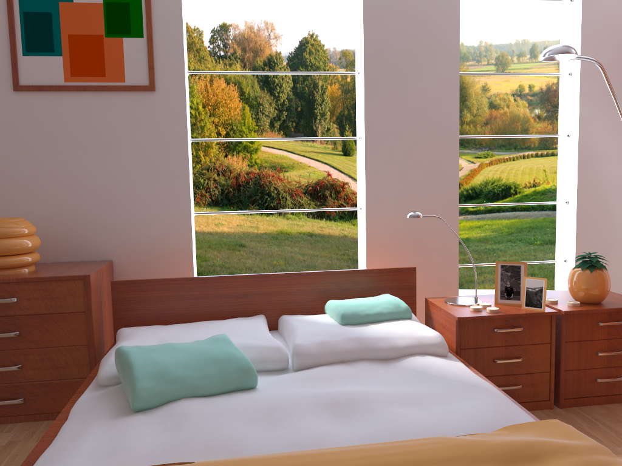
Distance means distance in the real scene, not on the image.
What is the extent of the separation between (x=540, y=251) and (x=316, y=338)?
3408 millimetres

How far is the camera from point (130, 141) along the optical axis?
2.62m

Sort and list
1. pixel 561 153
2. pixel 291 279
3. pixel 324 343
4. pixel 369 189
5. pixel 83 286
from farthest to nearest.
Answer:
pixel 561 153 → pixel 369 189 → pixel 291 279 → pixel 83 286 → pixel 324 343

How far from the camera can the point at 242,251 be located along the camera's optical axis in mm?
4822

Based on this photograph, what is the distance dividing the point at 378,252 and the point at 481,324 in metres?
0.77

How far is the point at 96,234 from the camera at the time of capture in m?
2.64

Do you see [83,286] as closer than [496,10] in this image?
Yes

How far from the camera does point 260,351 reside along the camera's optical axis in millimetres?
2005

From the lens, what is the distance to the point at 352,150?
4.85 meters

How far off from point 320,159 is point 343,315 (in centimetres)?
283

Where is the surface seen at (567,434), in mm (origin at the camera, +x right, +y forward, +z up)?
(647, 1362, -511)

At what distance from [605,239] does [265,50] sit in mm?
3113

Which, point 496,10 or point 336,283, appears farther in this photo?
point 496,10

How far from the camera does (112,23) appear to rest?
2553 mm

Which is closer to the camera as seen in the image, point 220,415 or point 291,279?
point 220,415

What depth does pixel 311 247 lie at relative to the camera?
16.1 feet

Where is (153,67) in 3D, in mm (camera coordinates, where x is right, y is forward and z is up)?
(-758, 2590, 799)

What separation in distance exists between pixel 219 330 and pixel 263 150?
9.20ft

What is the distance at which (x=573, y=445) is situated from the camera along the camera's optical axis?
50.5 inches

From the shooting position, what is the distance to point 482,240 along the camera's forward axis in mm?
4864

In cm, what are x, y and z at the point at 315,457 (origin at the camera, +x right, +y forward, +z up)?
(1, 126, -53)

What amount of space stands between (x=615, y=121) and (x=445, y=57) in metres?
1.03

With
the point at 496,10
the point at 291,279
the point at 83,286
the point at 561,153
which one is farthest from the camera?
the point at 496,10
